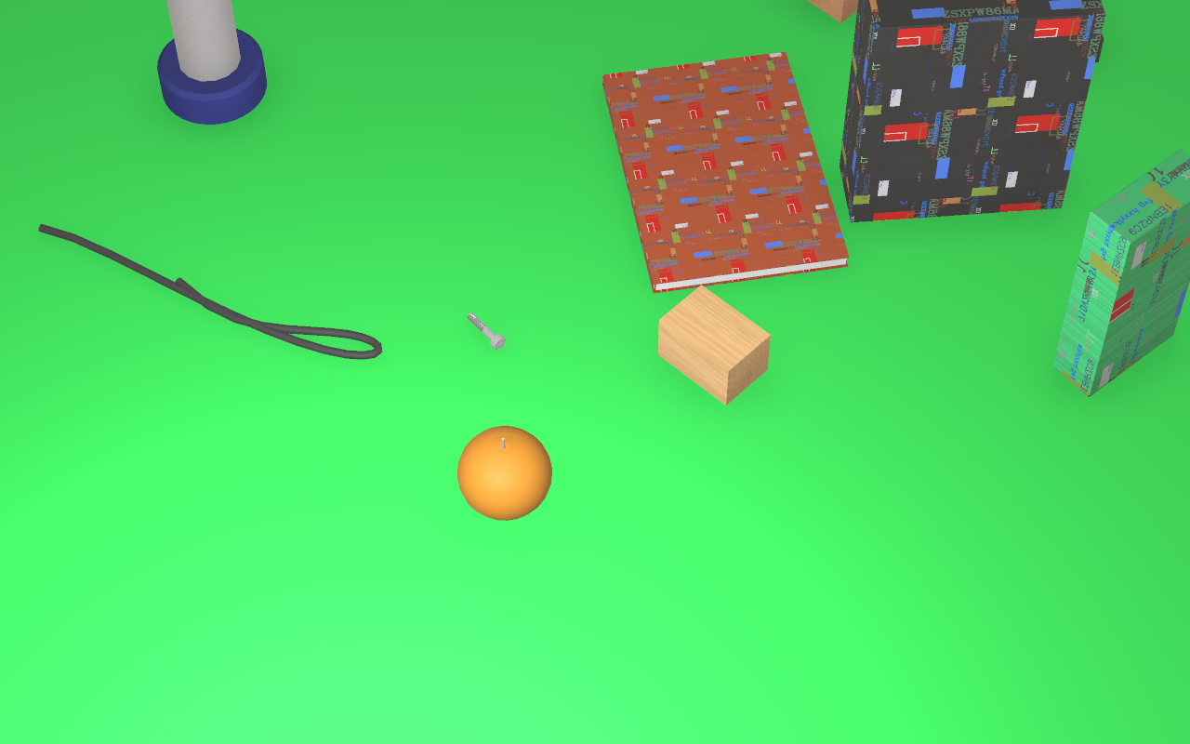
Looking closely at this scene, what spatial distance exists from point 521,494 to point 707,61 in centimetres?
46.8

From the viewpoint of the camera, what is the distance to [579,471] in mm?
1734

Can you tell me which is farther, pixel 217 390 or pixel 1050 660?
pixel 217 390

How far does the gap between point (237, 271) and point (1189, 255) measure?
0.705 m

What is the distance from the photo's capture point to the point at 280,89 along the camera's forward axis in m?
1.962

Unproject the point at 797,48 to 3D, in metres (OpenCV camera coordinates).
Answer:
(0.166, -0.264, 1.988)

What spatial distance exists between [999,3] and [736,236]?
271 millimetres

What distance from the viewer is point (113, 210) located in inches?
74.19

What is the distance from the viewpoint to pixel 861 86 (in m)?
1.781

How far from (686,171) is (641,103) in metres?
0.080

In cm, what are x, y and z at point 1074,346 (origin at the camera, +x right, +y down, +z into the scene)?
(34.6, -1.8, 175.2)

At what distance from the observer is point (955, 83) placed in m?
1.760

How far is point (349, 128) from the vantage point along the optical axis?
6.352ft

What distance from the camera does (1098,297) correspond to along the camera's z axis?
1.696 m

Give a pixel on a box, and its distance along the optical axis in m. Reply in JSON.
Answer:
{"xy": [1129, 277], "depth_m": 1.673}

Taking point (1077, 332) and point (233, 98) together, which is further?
point (233, 98)

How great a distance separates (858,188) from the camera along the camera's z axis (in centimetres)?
184.3
